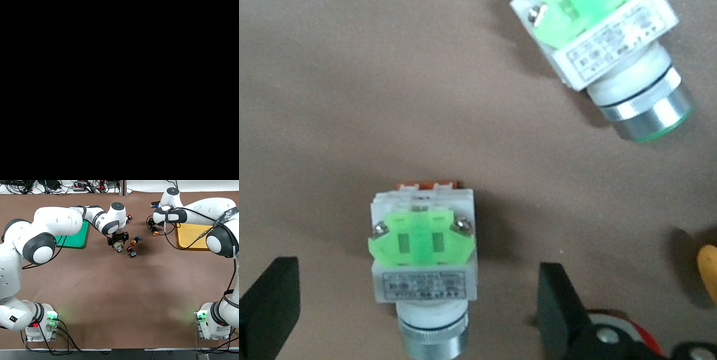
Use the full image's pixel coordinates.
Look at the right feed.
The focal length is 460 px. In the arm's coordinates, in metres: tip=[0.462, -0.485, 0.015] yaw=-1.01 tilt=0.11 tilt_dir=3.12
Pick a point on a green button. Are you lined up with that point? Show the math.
Green button: at (420, 271)
Where the gripper would land: (419, 292)
Gap right in the image ≈ 0.003 m
Gap up in the image ≈ 0.014 m
Image right, in the arm's axes = (cos(yaw), sin(yaw)) = (cos(-1.01), sin(-1.01)) = (0.532, -0.847)
Image up, in the arm's axes = (-sin(yaw), cos(yaw)) = (0.847, 0.532)
Move = gap right × image right + gap up × image up = 0.003 × (0.532, -0.847) + 0.014 × (0.847, 0.532) = (0.013, 0.005) m
New position = tip + move = (0.462, -0.485) + (0.013, 0.005) = (0.475, -0.480) m
Distance to move = √(0.013² + 0.005²) = 0.014 m
Lined up (within 0.02 m)? 0.014 < 0.02, so yes
